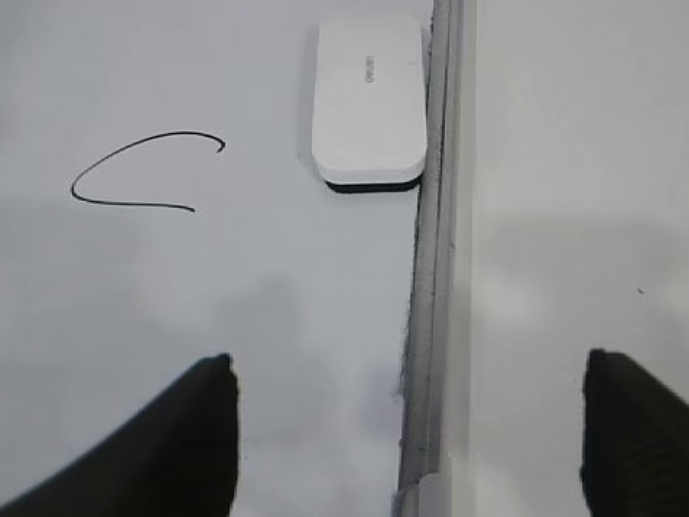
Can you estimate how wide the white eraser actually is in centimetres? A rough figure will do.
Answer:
roughly 6 centimetres
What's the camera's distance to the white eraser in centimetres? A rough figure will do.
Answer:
roughly 38 centimetres
